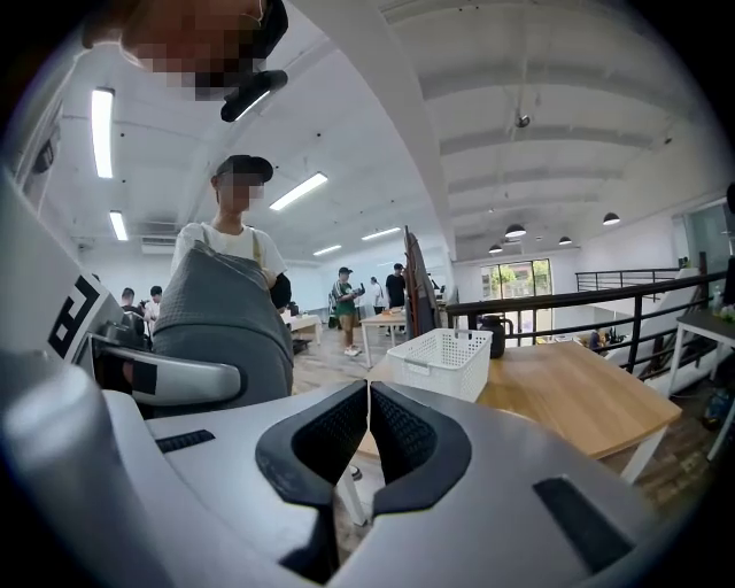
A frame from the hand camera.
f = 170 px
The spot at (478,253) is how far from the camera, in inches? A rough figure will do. roughly 237 in
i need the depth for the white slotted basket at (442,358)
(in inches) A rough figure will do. roughly 28 in
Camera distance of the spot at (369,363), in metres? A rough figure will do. roughly 2.47 m
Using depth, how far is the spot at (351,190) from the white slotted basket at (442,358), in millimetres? roughly 4077 mm
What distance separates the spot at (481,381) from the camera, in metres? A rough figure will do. roughly 0.50 m
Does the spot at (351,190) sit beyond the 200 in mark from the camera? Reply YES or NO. NO
